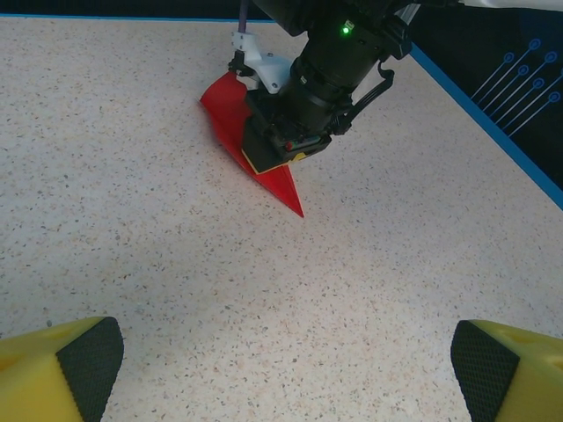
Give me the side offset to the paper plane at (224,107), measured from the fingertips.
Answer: 7.4 centimetres left to line up with the paper plane at (224,107).
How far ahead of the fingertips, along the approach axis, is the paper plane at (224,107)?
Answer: The paper plane at (224,107) is 34.5 centimetres ahead.
